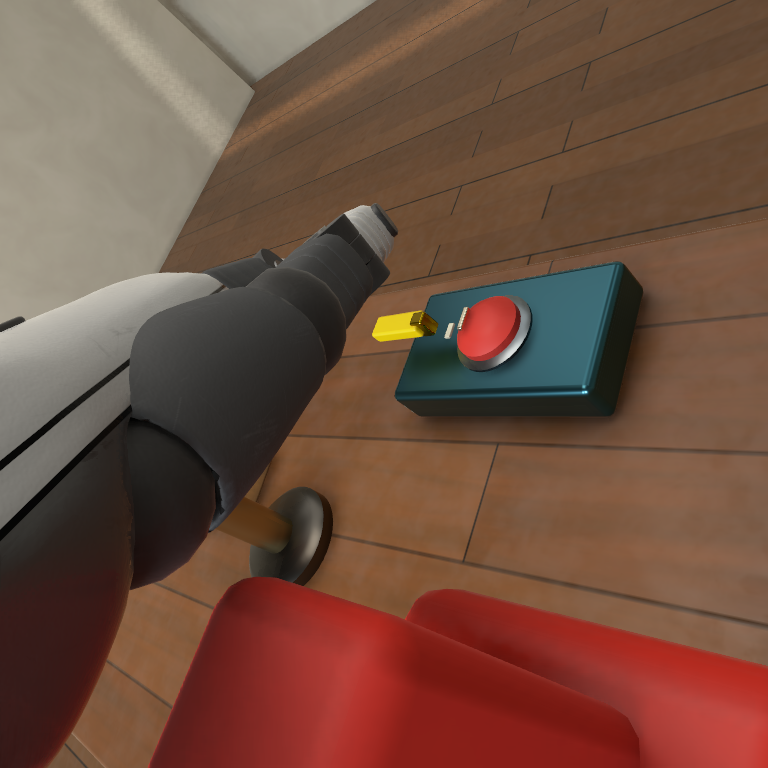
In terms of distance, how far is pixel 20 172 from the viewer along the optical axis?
13.657 ft

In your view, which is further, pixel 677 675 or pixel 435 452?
pixel 435 452

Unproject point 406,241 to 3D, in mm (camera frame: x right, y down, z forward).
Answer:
(89, -562, 2667)

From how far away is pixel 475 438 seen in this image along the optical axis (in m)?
0.80

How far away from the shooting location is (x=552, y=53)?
2604 mm

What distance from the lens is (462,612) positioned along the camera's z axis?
0.13 meters

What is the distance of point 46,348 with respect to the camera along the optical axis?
82mm

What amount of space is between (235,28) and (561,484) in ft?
17.26

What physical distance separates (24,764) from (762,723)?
8.7cm

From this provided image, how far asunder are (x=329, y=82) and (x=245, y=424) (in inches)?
179.01

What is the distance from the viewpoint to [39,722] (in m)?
0.06

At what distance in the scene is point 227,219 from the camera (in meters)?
4.28

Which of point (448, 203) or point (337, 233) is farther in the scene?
point (448, 203)

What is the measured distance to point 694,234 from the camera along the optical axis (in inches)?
28.60

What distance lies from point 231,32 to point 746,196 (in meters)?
4.50

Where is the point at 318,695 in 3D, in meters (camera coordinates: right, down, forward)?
(-0.006, 0.030, 0.066)

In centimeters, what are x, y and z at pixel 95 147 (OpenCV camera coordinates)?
(-190.8, -156.4, 447.4)

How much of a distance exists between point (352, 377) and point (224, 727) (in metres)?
0.97

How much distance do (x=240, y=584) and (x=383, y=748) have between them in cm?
3.1

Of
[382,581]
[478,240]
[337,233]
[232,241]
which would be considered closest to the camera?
[337,233]

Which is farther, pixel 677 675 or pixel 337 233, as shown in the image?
pixel 337 233

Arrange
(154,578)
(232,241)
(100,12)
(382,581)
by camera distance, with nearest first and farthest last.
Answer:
(154,578), (382,581), (232,241), (100,12)

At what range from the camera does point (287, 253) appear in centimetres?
339.3
